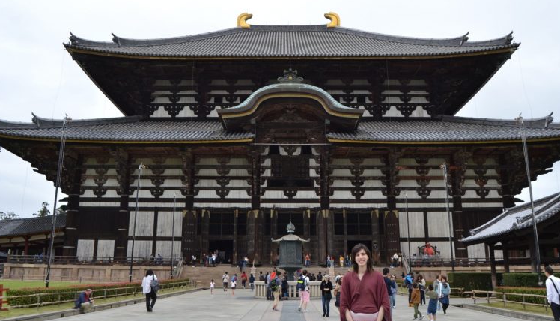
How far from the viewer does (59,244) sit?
40.3m

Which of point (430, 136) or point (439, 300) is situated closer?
point (439, 300)

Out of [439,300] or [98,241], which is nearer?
[439,300]

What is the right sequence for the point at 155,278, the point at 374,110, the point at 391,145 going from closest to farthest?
the point at 155,278 → the point at 391,145 → the point at 374,110

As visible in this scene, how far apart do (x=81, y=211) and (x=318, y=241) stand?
1673cm

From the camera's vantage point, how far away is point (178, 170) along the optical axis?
108ft

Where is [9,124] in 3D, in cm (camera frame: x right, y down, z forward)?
(-1856, -249, 3093)

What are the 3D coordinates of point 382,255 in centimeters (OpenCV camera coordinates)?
(706, 649, 3098)

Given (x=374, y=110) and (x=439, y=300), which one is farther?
(x=374, y=110)

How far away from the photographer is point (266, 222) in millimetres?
31946

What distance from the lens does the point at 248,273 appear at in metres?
29.6

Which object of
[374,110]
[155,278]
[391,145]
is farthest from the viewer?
[374,110]

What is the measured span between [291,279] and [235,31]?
99.2 feet

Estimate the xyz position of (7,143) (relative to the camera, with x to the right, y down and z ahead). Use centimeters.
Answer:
(-1825, -113, 3026)

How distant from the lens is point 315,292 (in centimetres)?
2481

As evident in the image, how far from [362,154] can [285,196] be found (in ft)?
20.7

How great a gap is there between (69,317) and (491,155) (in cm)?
2845

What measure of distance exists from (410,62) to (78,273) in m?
27.8

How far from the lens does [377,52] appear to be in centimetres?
3545

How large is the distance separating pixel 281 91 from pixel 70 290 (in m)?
17.9

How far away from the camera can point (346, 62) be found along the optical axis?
3474cm

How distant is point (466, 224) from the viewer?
31.3 m

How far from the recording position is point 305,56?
111ft
